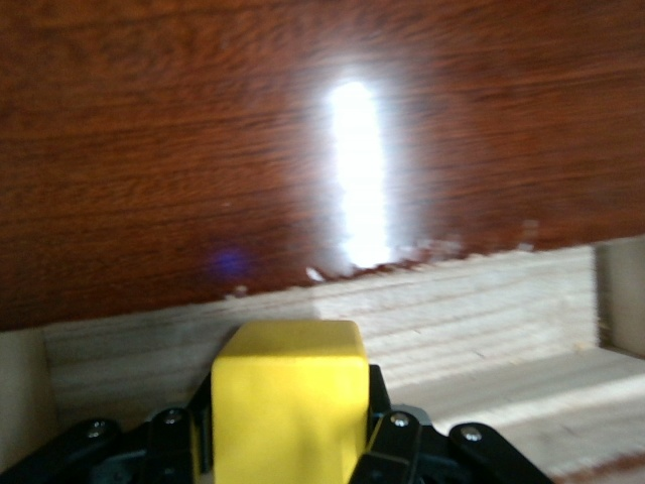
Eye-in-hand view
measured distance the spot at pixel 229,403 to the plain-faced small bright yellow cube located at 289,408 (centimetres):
2.0
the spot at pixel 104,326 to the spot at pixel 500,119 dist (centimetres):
18.5
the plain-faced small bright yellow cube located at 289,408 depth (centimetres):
12.9
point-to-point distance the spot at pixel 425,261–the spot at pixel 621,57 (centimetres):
9.5
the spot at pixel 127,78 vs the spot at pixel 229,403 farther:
spot at pixel 229,403
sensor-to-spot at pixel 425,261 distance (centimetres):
11.6
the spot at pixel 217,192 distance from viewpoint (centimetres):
10.4
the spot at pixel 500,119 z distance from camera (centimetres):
11.9
